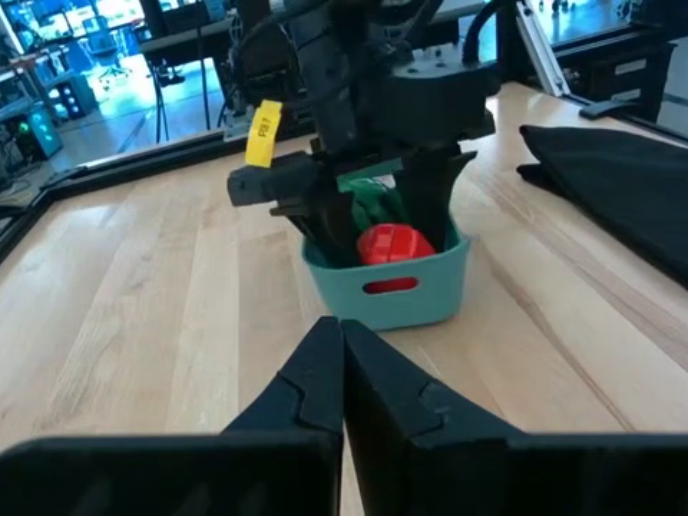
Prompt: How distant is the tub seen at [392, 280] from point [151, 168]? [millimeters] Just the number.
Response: 540

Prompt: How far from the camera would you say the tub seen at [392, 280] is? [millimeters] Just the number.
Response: 282

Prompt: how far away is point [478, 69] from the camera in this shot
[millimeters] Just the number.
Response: 239

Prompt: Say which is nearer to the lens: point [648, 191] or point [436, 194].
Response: point [436, 194]

